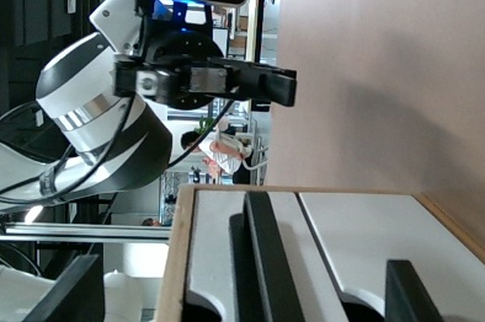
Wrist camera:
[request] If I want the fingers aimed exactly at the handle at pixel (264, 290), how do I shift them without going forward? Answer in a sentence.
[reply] Adjust 0.5 centimeters to the right and 2.0 centimeters down.
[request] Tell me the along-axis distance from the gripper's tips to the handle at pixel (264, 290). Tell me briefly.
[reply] 2.2 centimeters along the approach axis.
